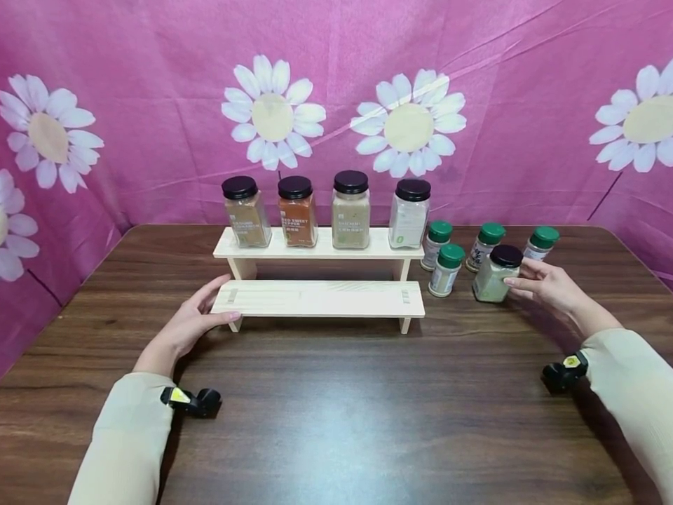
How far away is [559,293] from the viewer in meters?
0.413

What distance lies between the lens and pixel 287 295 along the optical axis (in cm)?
47.2

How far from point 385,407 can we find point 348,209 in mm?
276

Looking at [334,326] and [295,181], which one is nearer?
[295,181]

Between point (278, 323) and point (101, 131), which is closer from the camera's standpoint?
point (278, 323)

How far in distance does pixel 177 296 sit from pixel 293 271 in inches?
7.75

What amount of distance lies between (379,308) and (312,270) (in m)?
0.167

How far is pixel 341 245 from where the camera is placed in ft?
1.474

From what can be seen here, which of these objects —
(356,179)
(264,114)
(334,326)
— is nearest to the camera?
(356,179)

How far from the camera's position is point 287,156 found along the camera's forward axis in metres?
0.567

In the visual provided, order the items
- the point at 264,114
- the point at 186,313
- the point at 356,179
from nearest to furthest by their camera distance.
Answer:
the point at 356,179, the point at 186,313, the point at 264,114

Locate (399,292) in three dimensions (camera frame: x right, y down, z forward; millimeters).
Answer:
(92, 65, 471)

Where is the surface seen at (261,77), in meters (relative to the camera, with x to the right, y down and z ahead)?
(-0.119, -0.308, 0.518)

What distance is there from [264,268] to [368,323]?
0.720 ft

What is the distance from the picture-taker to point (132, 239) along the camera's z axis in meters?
0.657

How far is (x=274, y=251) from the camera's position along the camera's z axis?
0.462m

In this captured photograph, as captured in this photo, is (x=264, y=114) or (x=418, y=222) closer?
(x=418, y=222)

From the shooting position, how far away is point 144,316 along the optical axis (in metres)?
0.513

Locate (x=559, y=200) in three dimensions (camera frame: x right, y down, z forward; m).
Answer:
(0.444, -0.115, 0.631)

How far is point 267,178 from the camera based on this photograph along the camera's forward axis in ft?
1.973

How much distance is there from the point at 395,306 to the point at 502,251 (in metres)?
0.176

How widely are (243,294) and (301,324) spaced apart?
0.329 feet

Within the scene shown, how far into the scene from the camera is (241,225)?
42.9 cm
